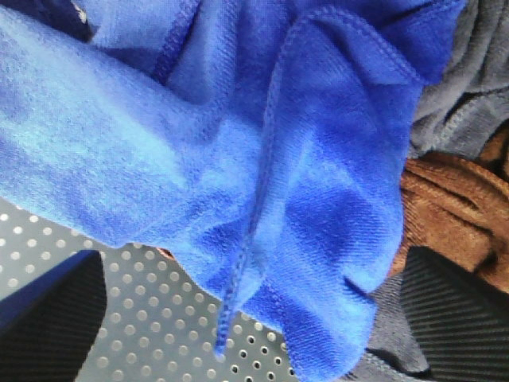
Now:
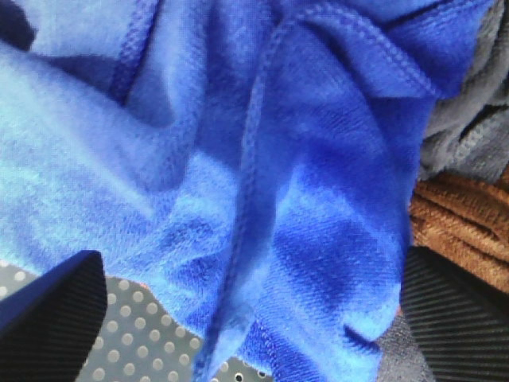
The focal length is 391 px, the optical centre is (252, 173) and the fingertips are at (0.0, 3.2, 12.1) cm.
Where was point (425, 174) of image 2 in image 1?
[414, 153]
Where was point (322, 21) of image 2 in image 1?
[328, 20]
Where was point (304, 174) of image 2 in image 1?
[311, 150]
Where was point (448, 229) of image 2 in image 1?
[435, 200]
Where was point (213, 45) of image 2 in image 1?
[240, 39]
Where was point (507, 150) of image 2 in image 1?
[483, 131]
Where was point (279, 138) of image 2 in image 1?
[292, 117]
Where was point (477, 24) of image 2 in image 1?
[453, 23]
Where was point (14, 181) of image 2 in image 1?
[66, 155]
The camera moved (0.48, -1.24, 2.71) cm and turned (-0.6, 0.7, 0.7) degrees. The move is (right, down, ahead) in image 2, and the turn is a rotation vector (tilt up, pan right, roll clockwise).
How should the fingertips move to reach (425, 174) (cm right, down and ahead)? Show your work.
In image 1: (414, 153)
Lens distortion: small
Corrected for the turn = (414, 153) rotated by (0.6, -0.7, -0.7) degrees = (408, 147)
Shift in y = 147 - 174 = -27 px
Pixels from centre = 147 - 173 = -26 px
Depth = (focal length * move down - pixels from centre * move ahead) / shift = (391 * (-1.24) - (-26) * 2.71) / (-27) = (-484.84 - (-70.46)) / (-27) = -414.38 / (-27) = 15.3 cm
Right of the camera = (x - centre x) * depth / focal length = (425 - 252) * 15.3 / 391 = 6.8 cm
Down from the camera = (y - centre y) * depth / focal length = (174 - 173) * 15.3 / 391 = 0.0 cm
From the fingertips = (right, down, depth) - fingertips = (6.8, 0.0, 15.3) - (0.0, 3.2, 12.1) = (6.8, -3.2, 3.2) cm
Between the fingers? no
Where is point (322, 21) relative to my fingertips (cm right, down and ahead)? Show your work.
In image 1: (328, 20)
Lens distortion: small
Corrected for the turn = (328, 20) rotated by (0.6, -0.7, -0.7) degrees = (321, 15)
Shift in y = 15 - 21 = -6 px, too small to triangulate
Depth ≈ 11.0 cm
Right of the camera = (x - centre x) * depth / focal length = (322 - 252) * 11.0 / 391 = 2.0 cm
Down from the camera = (y - centre y) * depth / focal length = (21 - 173) * 11.0 / 391 = -4.3 cm
From the fingertips = (right, down, depth) - fingertips = (2.0, -4.3, 11.0) - (0.0, 3.2, 12.1) = (2.0, -7.5, -1.1) cm
Between the fingers? no
